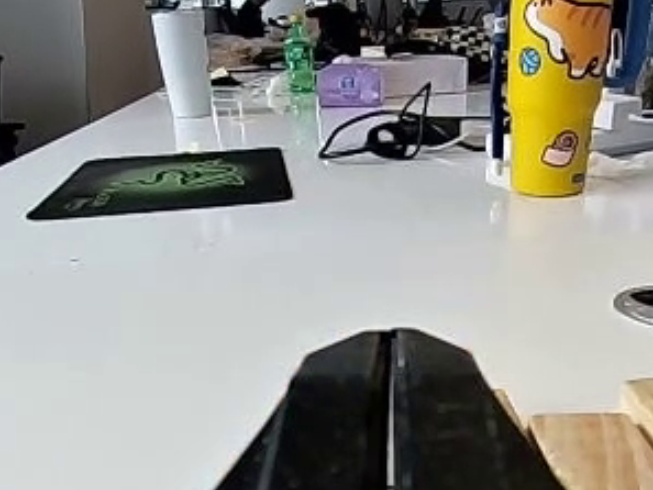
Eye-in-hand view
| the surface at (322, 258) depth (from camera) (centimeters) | 47 |
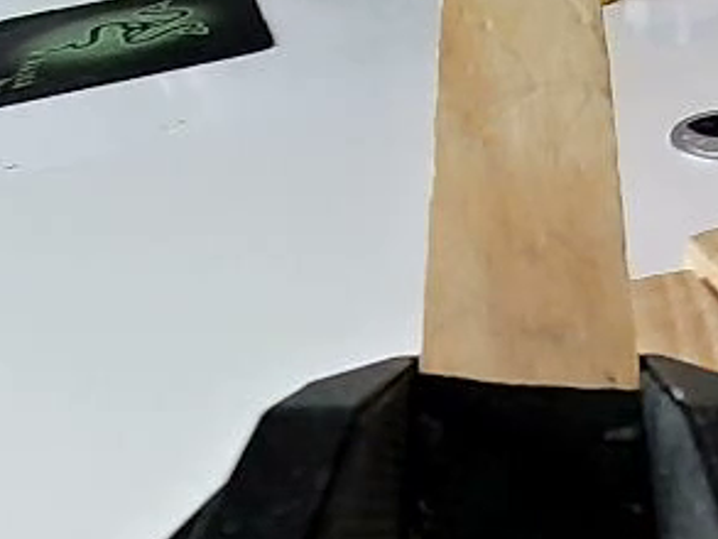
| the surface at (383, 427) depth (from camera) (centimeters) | 9 |
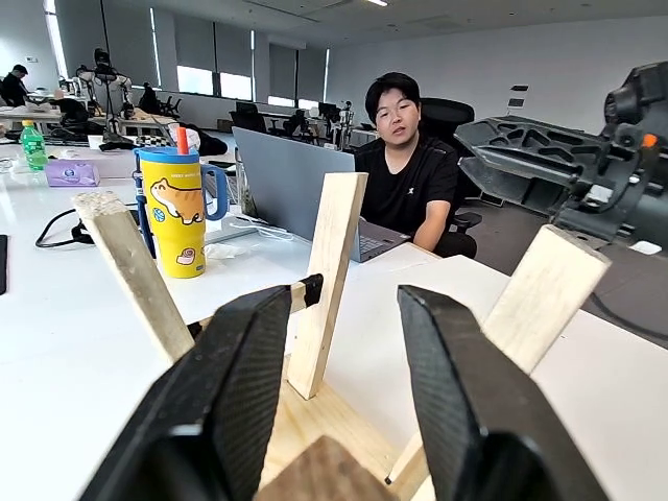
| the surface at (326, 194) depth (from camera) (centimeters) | 23 |
